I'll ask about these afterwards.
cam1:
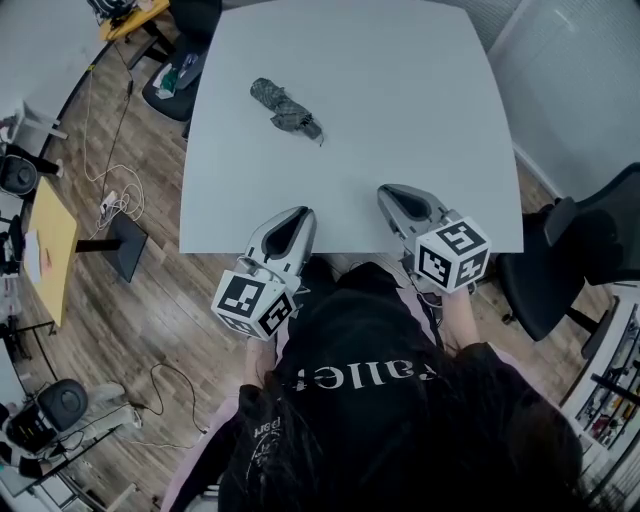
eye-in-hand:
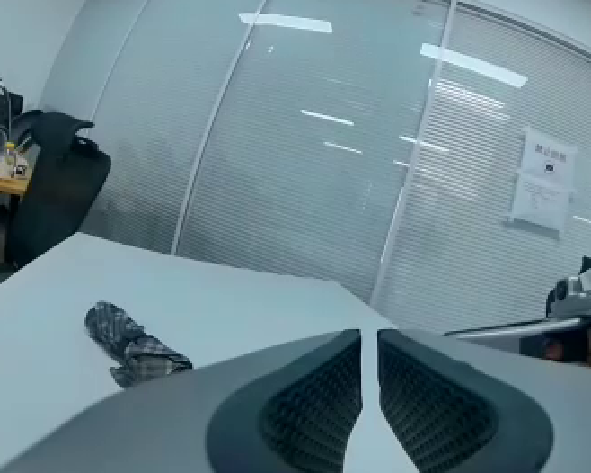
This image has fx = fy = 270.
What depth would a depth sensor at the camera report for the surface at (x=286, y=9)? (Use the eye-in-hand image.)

1.28 m

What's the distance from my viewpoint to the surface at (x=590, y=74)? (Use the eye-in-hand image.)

0.78 m

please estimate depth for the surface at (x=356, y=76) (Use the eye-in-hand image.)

1.19 m

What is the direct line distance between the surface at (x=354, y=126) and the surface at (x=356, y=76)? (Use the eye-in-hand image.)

0.28 m

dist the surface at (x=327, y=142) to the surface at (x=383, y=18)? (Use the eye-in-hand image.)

0.78 m

